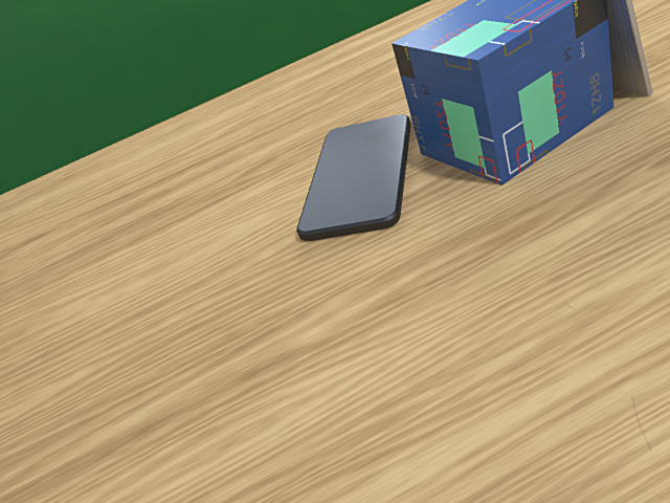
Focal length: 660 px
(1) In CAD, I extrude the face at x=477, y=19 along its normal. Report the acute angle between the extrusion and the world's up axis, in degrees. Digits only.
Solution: 0
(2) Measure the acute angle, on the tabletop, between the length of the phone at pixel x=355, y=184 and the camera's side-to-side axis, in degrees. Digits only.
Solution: 81
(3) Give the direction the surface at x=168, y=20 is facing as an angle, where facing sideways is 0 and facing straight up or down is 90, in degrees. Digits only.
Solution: 0
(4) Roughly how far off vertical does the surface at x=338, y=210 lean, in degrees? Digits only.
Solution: 90
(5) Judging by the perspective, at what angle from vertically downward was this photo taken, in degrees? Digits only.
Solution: 56
